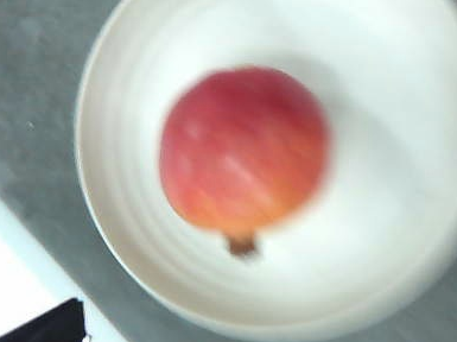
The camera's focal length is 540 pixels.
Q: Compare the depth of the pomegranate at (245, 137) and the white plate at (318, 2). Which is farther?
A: white plate
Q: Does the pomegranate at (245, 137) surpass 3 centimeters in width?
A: Yes
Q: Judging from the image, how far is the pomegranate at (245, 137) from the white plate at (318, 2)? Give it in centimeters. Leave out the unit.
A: 8.7
